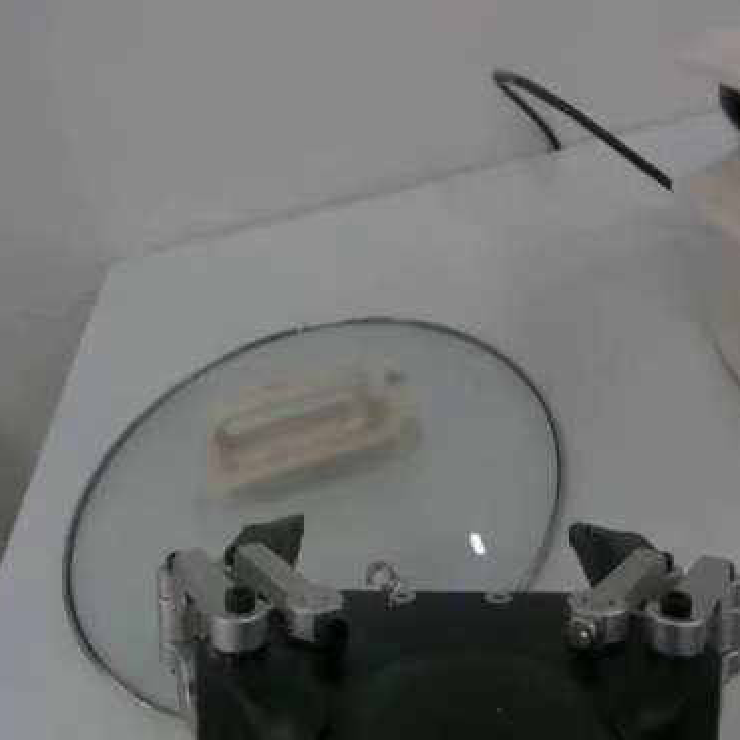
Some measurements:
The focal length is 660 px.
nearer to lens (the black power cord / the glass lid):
the glass lid
